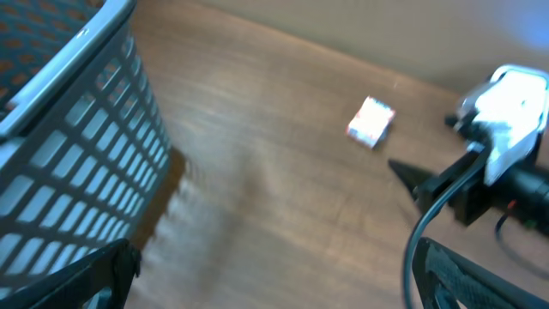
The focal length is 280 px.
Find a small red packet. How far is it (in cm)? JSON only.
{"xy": [369, 124], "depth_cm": 45.1}
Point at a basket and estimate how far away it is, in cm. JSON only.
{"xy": [84, 142], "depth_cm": 22.3}
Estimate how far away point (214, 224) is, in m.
0.41
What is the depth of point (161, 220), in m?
0.41
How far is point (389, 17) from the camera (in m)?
0.48
